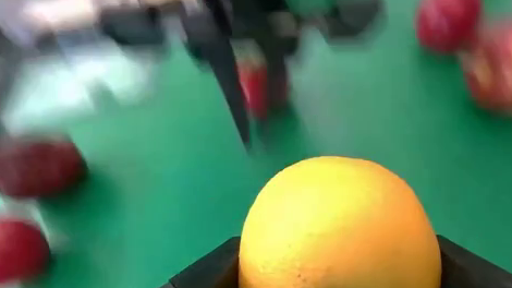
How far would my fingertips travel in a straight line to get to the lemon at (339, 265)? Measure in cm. 3.4 centimetres.
